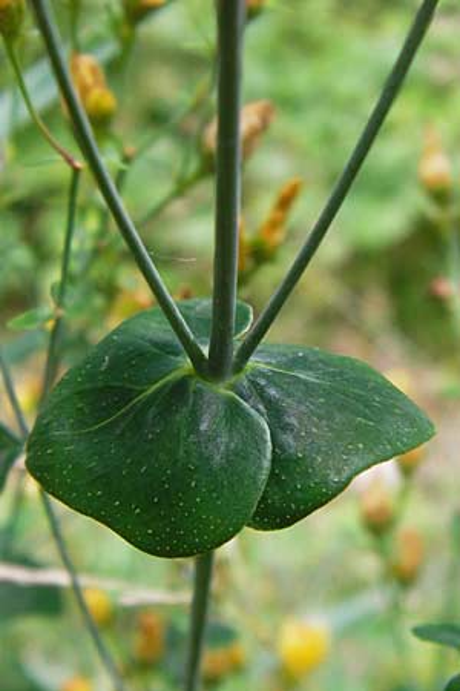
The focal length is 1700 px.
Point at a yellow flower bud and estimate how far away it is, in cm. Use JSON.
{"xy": [279, 217], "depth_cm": 14.3}
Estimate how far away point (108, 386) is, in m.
0.117
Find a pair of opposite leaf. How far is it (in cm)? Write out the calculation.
Pixel: (212, 435)
Endpoints: (28, 447), (430, 423)
Size in the image = √((430 - 28)² + (447 - 423)²) = 403 px
Real size ≈ 2.7 cm
Distance from the camera = focal length × real size / size in the image = 1700 × 2.7 / 403 = 11.4 cm
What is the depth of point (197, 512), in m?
0.109
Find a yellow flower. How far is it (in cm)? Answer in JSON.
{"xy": [92, 88], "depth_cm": 13.8}
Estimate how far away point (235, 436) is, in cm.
11.2
